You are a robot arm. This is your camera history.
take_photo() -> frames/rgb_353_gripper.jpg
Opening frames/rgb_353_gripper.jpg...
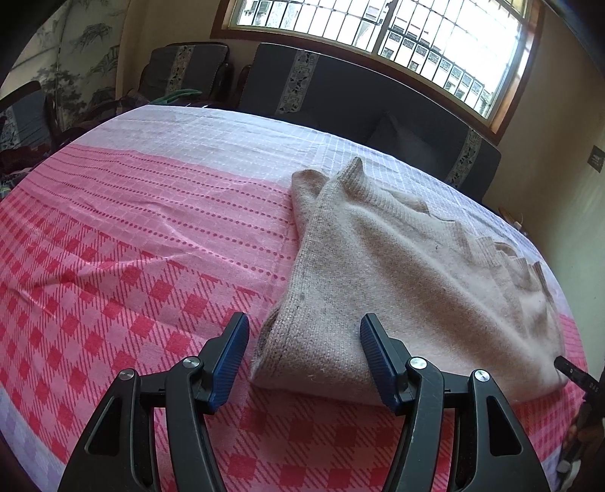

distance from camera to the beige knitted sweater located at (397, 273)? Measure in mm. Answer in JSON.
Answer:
{"answer_mm": 150}
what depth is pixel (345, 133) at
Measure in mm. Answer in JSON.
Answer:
{"answer_mm": 1022}
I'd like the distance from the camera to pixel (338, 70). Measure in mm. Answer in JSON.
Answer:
{"answer_mm": 852}
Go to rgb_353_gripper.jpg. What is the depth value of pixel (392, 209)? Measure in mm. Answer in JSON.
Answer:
{"answer_mm": 204}
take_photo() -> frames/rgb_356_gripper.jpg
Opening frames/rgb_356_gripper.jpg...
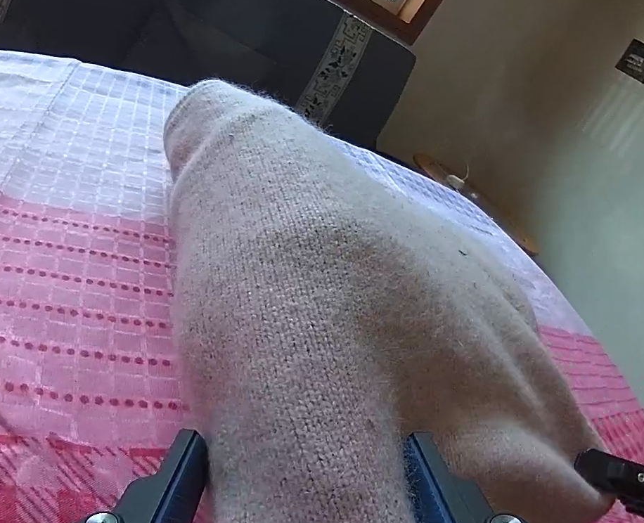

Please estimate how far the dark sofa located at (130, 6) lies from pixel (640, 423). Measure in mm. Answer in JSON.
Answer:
{"answer_mm": 1302}
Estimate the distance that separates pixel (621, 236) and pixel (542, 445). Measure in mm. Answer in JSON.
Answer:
{"answer_mm": 1511}
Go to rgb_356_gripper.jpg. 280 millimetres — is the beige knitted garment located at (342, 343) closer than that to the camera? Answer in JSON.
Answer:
{"answer": true}
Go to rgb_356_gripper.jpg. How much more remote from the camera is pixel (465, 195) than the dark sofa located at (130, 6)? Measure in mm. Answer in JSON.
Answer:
{"answer_mm": 410}
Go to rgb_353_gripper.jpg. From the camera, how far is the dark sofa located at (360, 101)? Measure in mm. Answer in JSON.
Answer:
{"answer_mm": 926}
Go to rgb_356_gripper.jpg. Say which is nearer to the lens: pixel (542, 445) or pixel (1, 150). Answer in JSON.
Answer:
{"answer": "pixel (542, 445)"}
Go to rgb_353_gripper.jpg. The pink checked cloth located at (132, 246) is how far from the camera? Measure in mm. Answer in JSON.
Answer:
{"answer_mm": 133}
